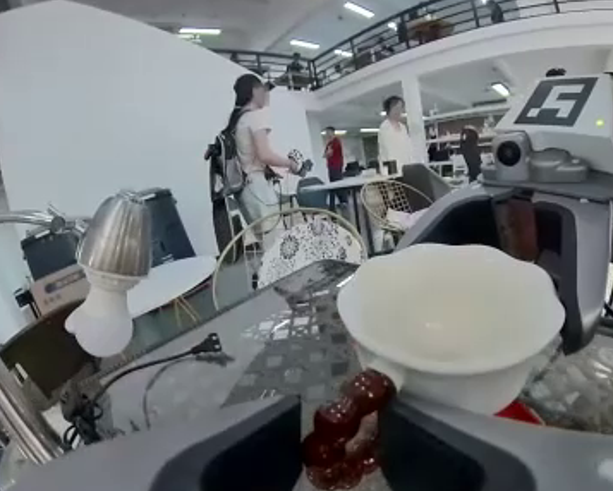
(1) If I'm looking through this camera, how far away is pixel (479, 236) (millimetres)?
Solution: Estimated at 175 millimetres.
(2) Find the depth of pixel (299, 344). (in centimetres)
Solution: Around 34.2 centimetres.
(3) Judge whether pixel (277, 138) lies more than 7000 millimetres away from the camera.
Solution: no
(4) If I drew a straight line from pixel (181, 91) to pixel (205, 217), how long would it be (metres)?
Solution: Best guess: 1.525 metres.
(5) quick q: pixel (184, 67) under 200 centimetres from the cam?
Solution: no
